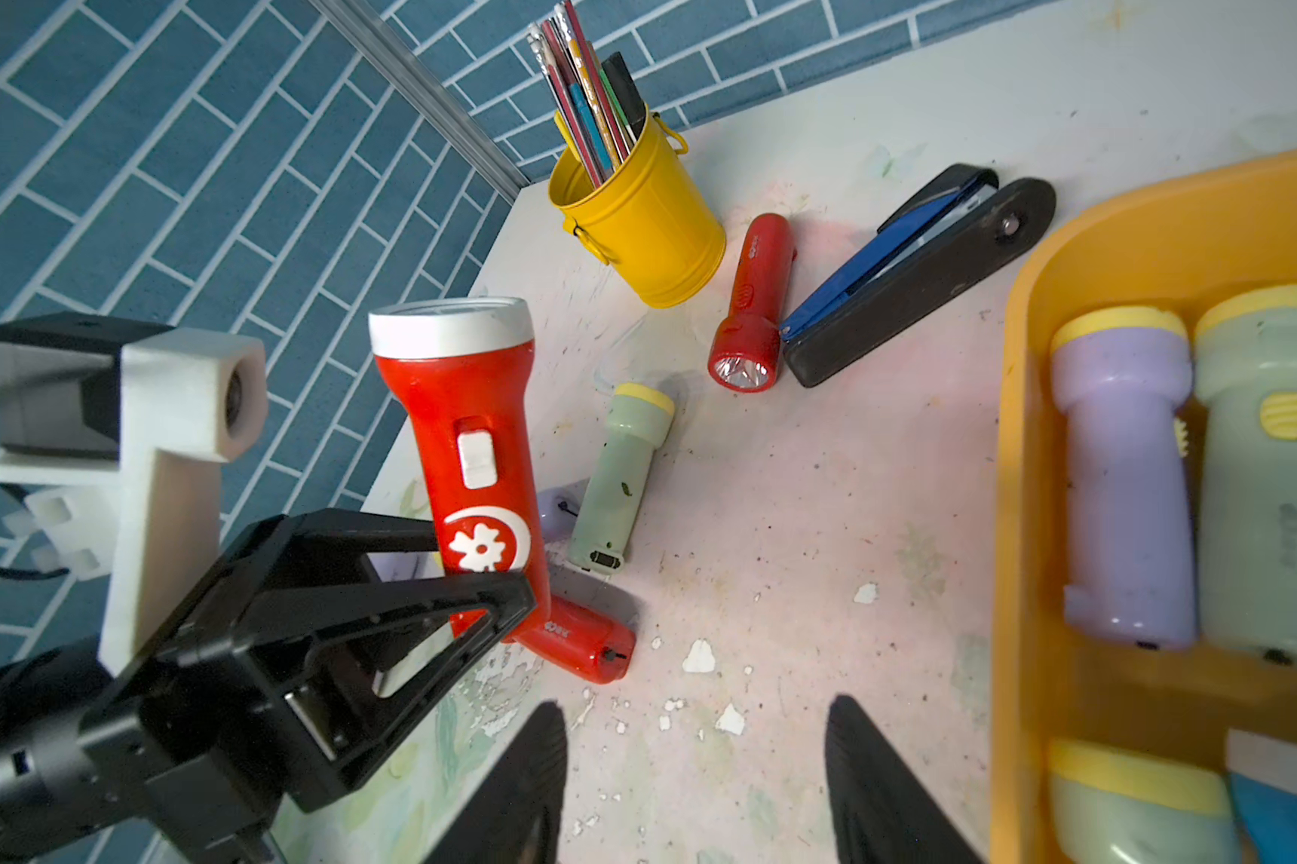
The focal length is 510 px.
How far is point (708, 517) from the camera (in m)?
0.335
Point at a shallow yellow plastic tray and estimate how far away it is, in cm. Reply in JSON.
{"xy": [1129, 258], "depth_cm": 21.3}
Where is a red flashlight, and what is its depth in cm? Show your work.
Location: (747, 338)
Edge pixels: (738, 391), (768, 213)
Span in the image = √((768 − 738)² + (391 − 213)²) = 181 px
Actual span ≈ 12.5 cm
Depth = focal length × actual span / span in the image = 510 × 12.5 / 181 = 35.2 cm
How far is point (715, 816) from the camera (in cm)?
25.6
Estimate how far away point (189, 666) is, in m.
0.139
